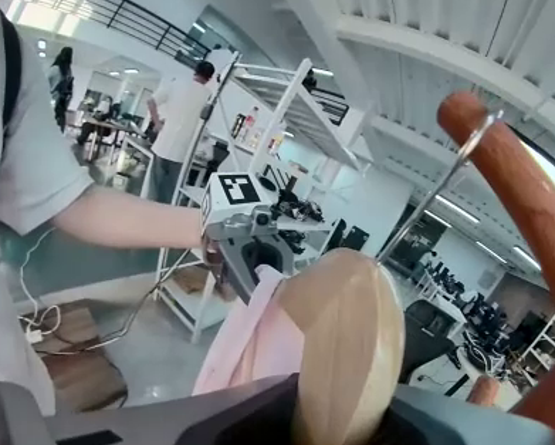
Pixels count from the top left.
The 3D distance between the point at [419, 127] and the point at [348, 137] comes to 1.06 metres.
The 3D distance between the point at [375, 86] and the point at [453, 157] comes to 1.52 metres.
The 3D distance between the point at [234, 182] and the point at [351, 132] comes to 3.01 metres.
The depth of the point at [348, 137] is 2.89 metres.
Seen from the camera, the point at [375, 86] lies at a depth of 2.40 metres.
Measured from the camera, the closer of the point at [176, 297] and the point at [453, 157] is the point at [176, 297].
